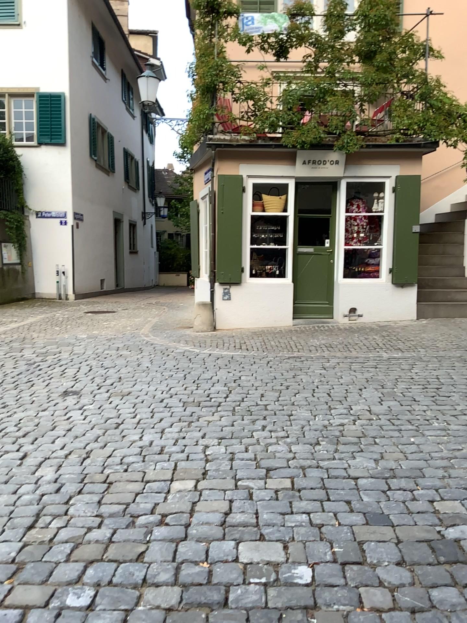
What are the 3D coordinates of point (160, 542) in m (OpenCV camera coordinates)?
(-0.34, 1.07, 2.38)

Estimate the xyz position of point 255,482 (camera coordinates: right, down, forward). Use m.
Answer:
(0.12, 0.98, 2.94)

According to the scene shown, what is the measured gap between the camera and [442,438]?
11.6ft

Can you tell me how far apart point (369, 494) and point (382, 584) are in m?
0.75

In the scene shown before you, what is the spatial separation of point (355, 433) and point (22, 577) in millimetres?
2318

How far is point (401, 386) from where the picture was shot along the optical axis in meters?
4.78

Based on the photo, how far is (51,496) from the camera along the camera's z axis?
9.33 feet

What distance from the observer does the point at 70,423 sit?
13.1 ft

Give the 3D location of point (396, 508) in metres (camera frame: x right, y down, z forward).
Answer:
(0.83, 1.01, 2.63)

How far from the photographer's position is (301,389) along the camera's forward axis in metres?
4.79

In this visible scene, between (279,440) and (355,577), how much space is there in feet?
4.84

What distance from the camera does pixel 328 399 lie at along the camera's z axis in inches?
177

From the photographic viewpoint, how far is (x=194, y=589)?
2053mm

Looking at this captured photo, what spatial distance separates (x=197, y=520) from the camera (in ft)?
8.36

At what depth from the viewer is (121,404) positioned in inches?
175

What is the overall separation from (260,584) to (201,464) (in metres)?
1.17
